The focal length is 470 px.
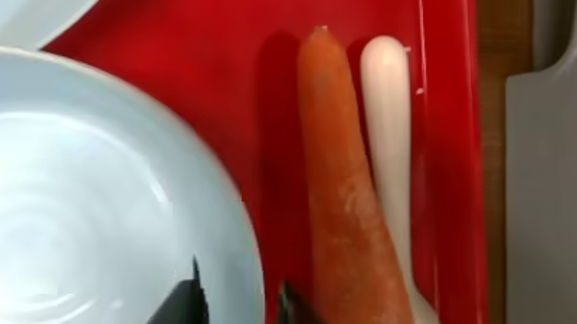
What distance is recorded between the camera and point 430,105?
0.205m

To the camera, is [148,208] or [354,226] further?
[354,226]

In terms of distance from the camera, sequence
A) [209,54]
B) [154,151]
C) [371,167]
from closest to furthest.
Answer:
[154,151] → [209,54] → [371,167]

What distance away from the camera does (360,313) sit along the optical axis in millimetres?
163

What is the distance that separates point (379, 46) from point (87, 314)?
13.9cm

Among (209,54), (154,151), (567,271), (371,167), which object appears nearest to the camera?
(154,151)

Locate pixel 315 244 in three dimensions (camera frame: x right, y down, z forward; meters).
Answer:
(0.009, 0.029, 0.172)

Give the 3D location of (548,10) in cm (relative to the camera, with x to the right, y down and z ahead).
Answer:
(11.5, -6.8, 21.6)

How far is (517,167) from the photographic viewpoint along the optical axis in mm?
230

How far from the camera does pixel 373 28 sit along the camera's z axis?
0.189m

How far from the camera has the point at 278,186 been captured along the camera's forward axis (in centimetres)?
17.8

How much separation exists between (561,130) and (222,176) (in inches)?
6.18

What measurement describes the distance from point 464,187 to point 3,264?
0.577ft

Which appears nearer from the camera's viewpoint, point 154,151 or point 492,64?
point 154,151

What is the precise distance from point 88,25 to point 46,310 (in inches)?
3.41

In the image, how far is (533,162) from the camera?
0.223 metres

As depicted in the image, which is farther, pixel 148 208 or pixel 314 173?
pixel 314 173

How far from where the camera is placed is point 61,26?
125mm

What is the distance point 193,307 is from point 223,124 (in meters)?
0.090

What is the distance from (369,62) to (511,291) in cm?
14.4

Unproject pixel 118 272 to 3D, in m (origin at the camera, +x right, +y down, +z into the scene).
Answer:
(-0.049, 0.032, 0.133)

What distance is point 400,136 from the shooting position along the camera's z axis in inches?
7.69

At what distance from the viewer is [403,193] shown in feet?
0.656
